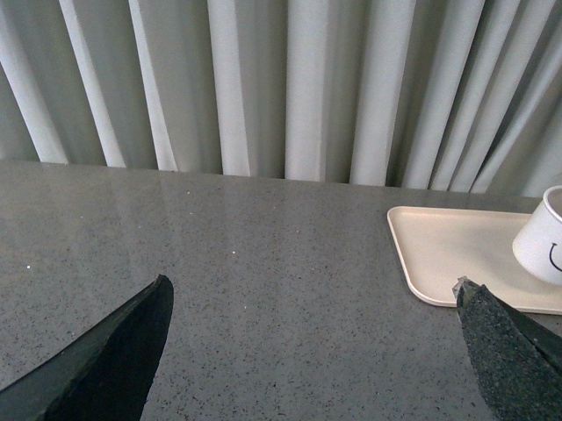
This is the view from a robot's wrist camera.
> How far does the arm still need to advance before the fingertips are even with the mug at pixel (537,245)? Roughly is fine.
Roughly 24 cm
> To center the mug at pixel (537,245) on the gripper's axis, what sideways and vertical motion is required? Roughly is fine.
Right: 28 cm; down: 15 cm
